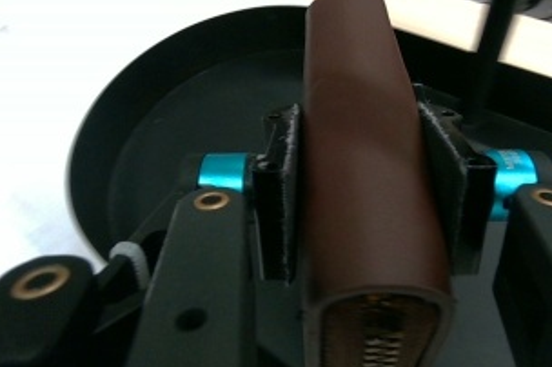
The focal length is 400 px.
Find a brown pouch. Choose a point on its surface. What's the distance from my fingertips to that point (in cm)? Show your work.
Where the fingertips would meet: pixel (357, 182), depth ≈ 11.2 cm
Brown pouch: pixel (364, 151), depth ≈ 9.0 cm
Forward = object depth − fingertip depth = 9.0 − 11.2 = -2.2 cm
Right of the fingertips ≈ 0.0 cm
Down from the fingertips ≈ -0.8 cm
Distance = √(forward² + right² + down²) = √((-2.2)² + 0.0² + (-0.8)²) = 2.3 cm
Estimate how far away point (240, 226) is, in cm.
6.8
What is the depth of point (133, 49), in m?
0.247
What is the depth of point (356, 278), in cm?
7.2
